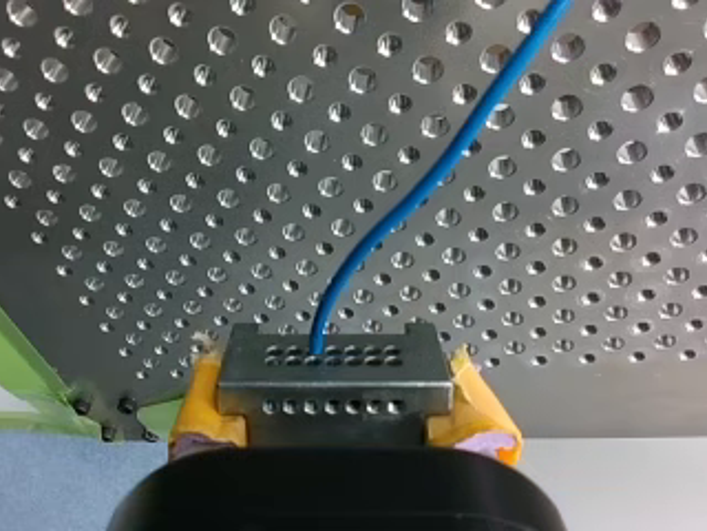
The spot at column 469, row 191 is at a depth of 0.248 metres.
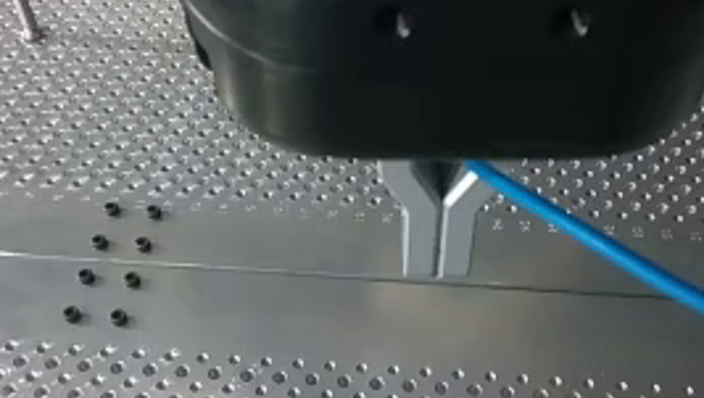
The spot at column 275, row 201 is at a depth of 0.588 metres.
